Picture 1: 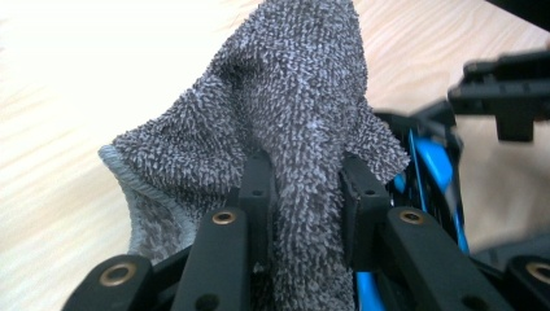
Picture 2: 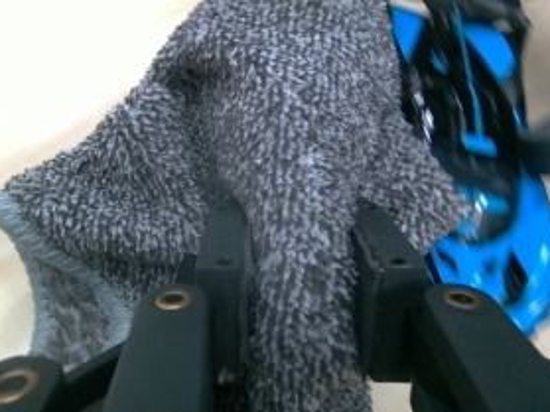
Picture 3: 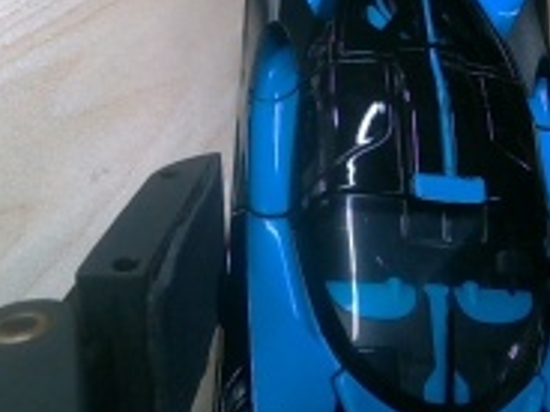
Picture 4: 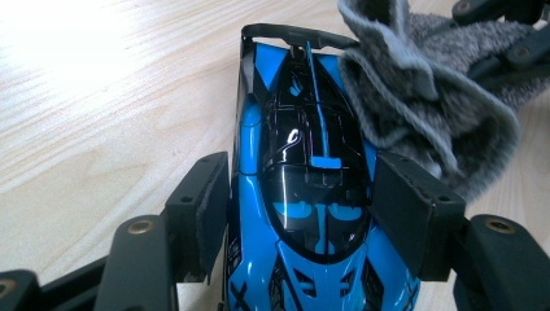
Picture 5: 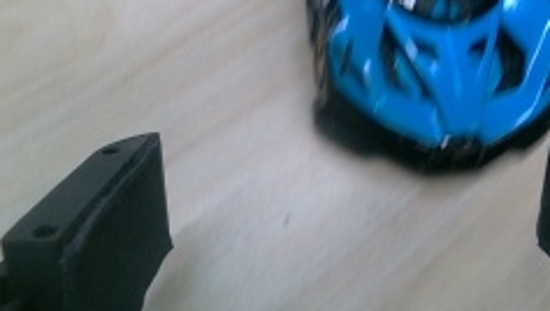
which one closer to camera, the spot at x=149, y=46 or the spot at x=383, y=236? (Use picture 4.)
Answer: The spot at x=383, y=236.
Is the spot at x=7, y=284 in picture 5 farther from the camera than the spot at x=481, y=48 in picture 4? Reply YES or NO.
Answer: NO.
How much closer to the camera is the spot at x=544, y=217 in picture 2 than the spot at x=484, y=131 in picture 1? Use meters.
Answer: 0.069m.
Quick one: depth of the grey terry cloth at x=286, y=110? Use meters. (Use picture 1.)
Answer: 0.088m.
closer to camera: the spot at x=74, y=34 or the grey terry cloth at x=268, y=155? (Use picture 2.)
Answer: The grey terry cloth at x=268, y=155.
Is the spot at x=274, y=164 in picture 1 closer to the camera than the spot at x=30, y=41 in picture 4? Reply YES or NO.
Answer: YES.
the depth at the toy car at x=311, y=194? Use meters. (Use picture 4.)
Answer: 0.103m.
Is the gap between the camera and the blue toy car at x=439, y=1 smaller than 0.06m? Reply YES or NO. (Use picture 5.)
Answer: NO.
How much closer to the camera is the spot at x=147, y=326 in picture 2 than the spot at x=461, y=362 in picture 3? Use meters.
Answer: 0.034m.
